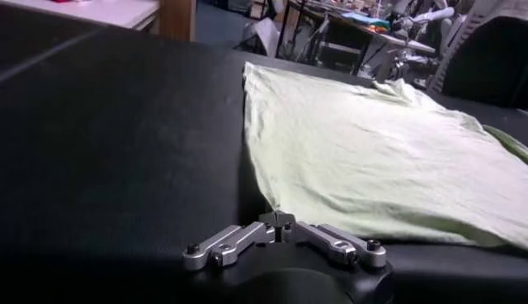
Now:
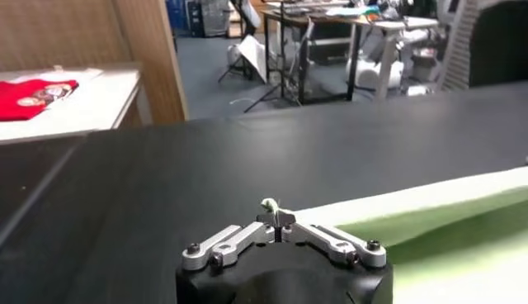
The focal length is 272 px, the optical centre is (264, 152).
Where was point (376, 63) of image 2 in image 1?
[374, 75]
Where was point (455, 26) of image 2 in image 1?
[446, 56]
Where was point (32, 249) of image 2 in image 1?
[62, 69]
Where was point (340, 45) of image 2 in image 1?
[349, 54]
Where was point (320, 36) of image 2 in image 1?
[334, 41]
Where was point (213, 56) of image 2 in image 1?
[228, 29]
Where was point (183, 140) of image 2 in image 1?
[186, 50]
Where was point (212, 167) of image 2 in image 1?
[203, 70]
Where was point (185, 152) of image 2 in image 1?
[185, 57]
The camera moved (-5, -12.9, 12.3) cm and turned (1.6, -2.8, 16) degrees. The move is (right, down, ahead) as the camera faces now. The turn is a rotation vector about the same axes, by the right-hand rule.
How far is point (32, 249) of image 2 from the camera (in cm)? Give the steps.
Same point in image 1: (62, 69)
Lens distortion: small
Without the rotation = (62, 69) rotated by (-1.6, 2.8, -16) degrees = (70, 134)
Disparity in y = 134 - 249 = -115 px
Pixels from centre = 134 - 152 = -18 px
Depth = (focal length × move down - pixels from centre × move ahead) / disparity = (272 × (-12.9) - (-18) × 12.3) / (-115) = (-3508.8 - (-221.4)) / (-115) = -3287.4 / (-115) = 28.6 cm
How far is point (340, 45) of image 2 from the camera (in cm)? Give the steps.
Same point in image 1: (349, 54)
Lens distortion: small
Without the rotation = (349, 54) rotated by (-1.6, 2.8, -16) degrees = (333, 40)
Disparity in x = 333 - 340 = -7 px, too small to triangulate
Estimated depth ≈ 374.5 cm
